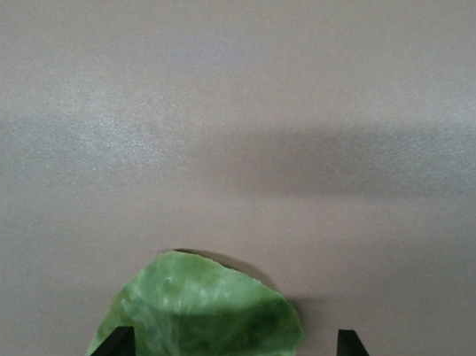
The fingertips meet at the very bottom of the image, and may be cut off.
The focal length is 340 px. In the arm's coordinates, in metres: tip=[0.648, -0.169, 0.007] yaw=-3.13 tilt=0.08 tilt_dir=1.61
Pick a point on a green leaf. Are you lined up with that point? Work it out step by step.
Green leaf: pixel (218, 336)
Where the gripper would land: (237, 341)
Error right in the image ≈ -0.009 m
Error up in the image ≈ 0.004 m
Image right, in the arm's axes = (cos(yaw), sin(yaw)) = (cos(-3.13), sin(-3.13)) = (-1.000, -0.012)
Image up, in the arm's axes = (-sin(yaw), cos(yaw)) = (0.012, -1.000)
Move = error right · image right + error up · image up = -0.009 · (-1.000, -0.012) + 0.004 · (0.012, -1.000) = (0.009, -0.004) m
Goal = tip + move = (0.648, -0.169) + (0.009, -0.004) = (0.657, -0.173) m
Length of the move = √(0.009² + (-0.004)²) = 0.010 m
Lined up (within 0.02 m)? 0.010 < 0.02, so yes
